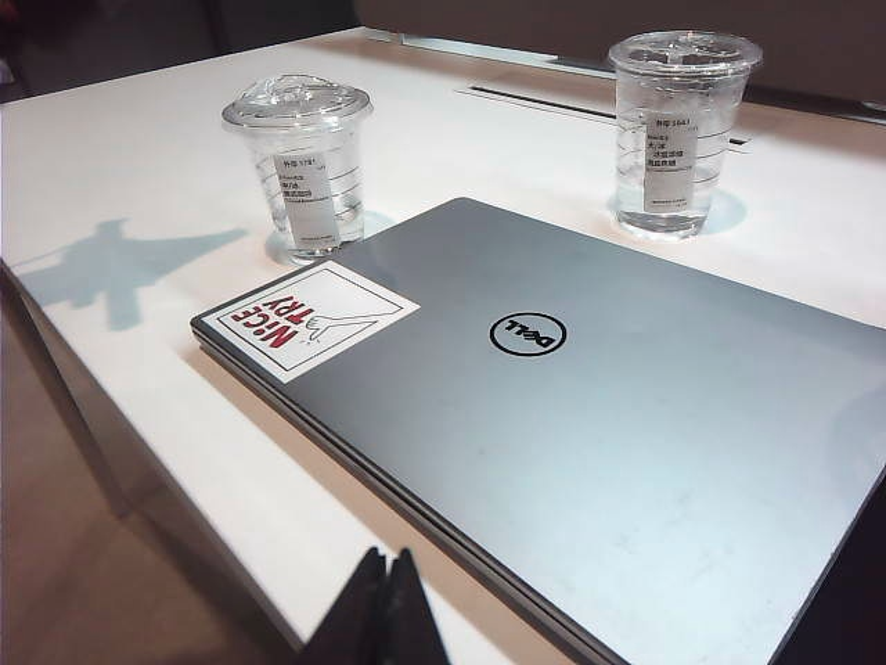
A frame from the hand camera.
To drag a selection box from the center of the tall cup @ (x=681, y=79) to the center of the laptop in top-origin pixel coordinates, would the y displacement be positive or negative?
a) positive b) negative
a)
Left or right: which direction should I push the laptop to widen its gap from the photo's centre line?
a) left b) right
b)
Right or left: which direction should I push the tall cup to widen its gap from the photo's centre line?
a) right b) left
a)
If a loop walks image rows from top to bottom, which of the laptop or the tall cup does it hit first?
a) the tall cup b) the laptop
a)
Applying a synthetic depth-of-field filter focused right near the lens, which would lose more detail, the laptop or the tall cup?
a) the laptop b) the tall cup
b)
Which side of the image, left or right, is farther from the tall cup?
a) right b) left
b)
